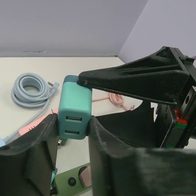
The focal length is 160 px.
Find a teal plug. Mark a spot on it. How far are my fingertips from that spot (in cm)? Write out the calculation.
Where the fingertips would meet: at (73, 116), depth ≈ 15.0 cm
Teal plug: at (74, 107), depth ≈ 12.2 cm
Ahead = object depth - fingertip depth = 12.2 - 15.0 = -2.8 cm
Right of the fingertips ≈ 0.2 cm
Down from the fingertips ≈ -1.0 cm
Total distance = √(ahead² + right² + down²) = √((-2.8)² + 0.2² + (-1.0)²) = 3.0 cm
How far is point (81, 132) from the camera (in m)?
0.10
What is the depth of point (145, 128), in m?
0.16
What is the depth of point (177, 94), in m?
0.11
